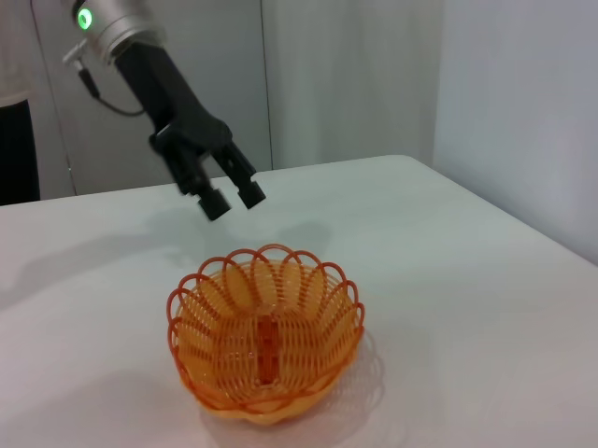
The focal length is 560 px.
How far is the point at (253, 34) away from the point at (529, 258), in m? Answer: about 1.568 m
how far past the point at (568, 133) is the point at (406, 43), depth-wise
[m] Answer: about 0.407 m
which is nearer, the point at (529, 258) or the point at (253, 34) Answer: the point at (529, 258)
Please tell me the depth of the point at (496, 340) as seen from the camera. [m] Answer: about 0.470 m
